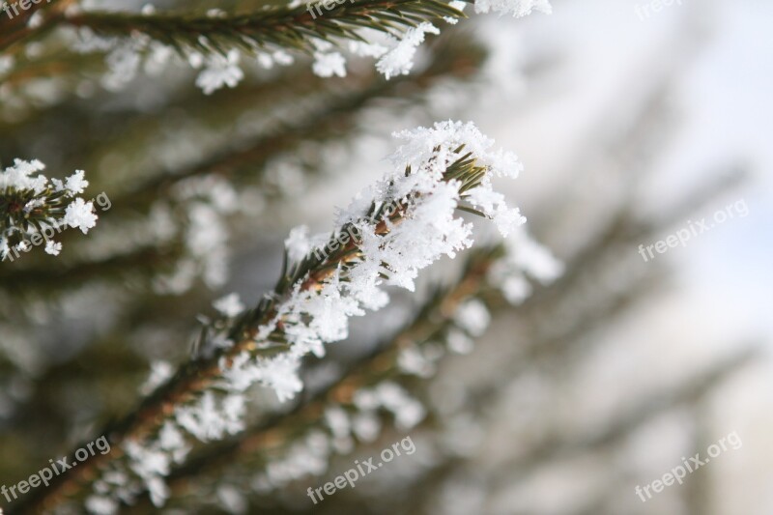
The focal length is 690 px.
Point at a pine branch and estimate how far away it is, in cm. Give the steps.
Pixel: (350, 381)
Edge pixels: (132, 508), (503, 256)
Span in the image = sqrt((503 - 132)^2 + (508 - 256)^2) = 448 px
True span ≈ 10.0 cm
Depth = focal length * true span / span in the image = 690 * 10.0 / 448 = 15.4 cm
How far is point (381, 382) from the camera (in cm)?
15.6
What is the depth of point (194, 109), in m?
0.204
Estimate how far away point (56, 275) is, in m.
0.160
